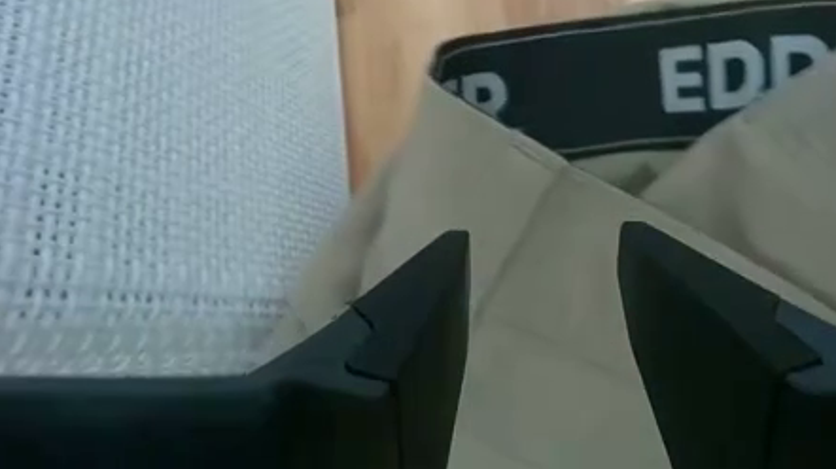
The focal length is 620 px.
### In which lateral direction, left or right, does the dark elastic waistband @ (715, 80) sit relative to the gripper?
right

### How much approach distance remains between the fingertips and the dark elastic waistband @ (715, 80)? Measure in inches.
about 3.5 in

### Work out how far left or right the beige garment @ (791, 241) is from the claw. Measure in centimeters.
6.5 cm right

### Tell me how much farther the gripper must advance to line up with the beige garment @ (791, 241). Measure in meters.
about 0.041 m

